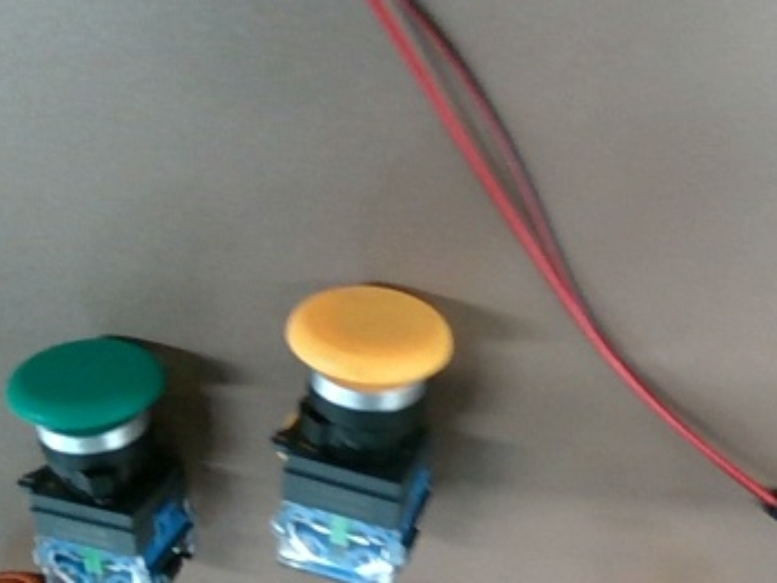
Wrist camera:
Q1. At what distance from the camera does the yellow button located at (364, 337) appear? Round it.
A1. 21 cm.

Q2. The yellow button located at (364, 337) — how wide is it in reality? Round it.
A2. 4 cm.

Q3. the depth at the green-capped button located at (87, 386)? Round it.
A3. 23 cm.

